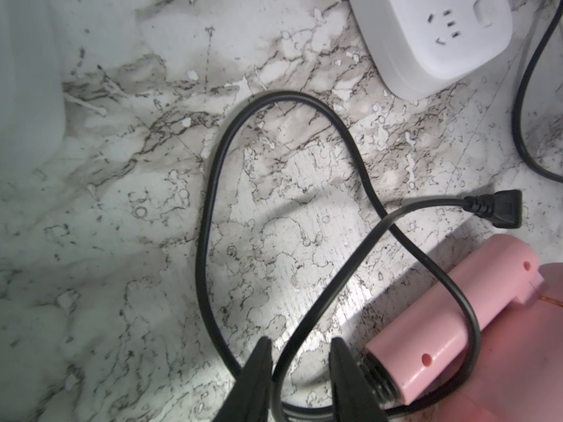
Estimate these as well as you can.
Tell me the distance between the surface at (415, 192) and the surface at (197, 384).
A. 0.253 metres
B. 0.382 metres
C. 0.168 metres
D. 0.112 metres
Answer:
C.
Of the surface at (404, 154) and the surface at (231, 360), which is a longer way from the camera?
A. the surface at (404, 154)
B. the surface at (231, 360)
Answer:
A.
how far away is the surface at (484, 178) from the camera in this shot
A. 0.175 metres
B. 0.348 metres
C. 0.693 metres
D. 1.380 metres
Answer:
A.
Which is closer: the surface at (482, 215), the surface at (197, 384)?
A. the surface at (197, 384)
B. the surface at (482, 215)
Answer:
A.
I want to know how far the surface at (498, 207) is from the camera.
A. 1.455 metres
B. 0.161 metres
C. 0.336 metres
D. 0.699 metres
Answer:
B.
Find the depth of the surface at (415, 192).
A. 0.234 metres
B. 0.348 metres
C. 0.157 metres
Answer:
C.
